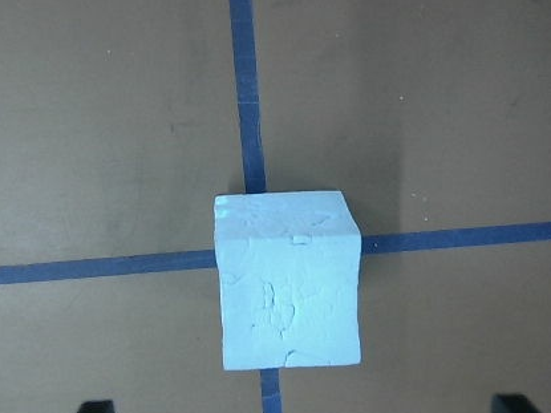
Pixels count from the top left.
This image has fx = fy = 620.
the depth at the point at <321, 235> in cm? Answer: The point at <321, 235> appears at a camera distance of 24.2 cm.
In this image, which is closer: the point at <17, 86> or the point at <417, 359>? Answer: Checking the point at <17, 86> against the point at <417, 359>, the one with less depth is the point at <17, 86>.
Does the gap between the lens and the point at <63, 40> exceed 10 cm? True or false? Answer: True
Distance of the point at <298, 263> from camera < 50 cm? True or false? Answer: True
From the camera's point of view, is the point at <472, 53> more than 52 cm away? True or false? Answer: False
